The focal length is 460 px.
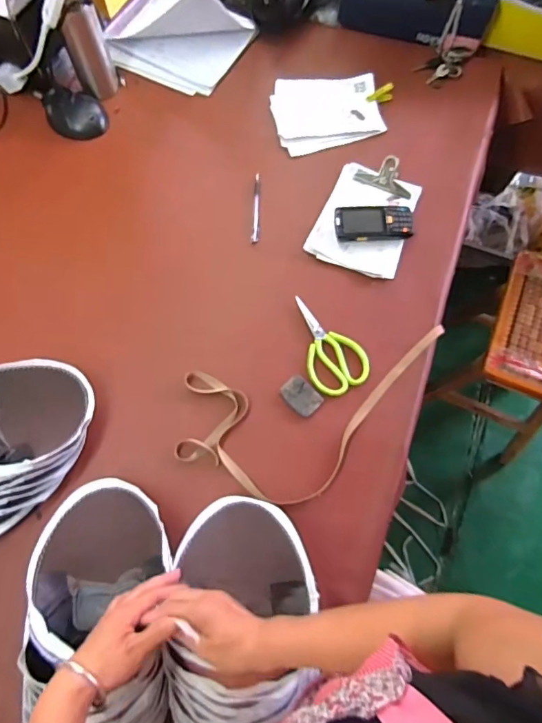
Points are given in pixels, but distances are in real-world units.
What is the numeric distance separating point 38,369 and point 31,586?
320 mm

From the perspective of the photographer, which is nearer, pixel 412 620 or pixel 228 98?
pixel 412 620

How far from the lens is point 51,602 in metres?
0.614

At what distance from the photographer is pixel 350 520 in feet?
2.364

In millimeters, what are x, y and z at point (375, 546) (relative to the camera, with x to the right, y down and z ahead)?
(162, 288, 714)

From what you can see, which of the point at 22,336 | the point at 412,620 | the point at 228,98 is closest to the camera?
the point at 412,620

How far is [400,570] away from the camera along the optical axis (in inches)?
54.59

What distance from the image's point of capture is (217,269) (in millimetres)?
877

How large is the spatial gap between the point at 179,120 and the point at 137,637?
97.1 centimetres

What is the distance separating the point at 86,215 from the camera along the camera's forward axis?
2.896 ft

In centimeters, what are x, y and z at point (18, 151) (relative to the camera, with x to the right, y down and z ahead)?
(-53.0, -43.9, 98.2)

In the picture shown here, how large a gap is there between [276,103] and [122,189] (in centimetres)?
38.8

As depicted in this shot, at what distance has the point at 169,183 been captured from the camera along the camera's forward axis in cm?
94.0

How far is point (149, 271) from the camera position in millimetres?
863

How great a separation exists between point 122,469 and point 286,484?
10.39 inches

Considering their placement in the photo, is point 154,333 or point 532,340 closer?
point 154,333

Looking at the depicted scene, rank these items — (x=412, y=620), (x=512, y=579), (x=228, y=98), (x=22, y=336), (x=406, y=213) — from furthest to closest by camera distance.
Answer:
(x=512, y=579), (x=228, y=98), (x=406, y=213), (x=22, y=336), (x=412, y=620)

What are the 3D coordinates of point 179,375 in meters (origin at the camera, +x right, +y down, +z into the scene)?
(-0.159, 0.025, 0.803)

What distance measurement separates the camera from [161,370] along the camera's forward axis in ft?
2.641

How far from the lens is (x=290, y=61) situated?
106.6 centimetres

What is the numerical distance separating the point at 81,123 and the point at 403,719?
3.706 feet

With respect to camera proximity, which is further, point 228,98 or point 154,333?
point 228,98

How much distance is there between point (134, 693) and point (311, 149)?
38.30 inches
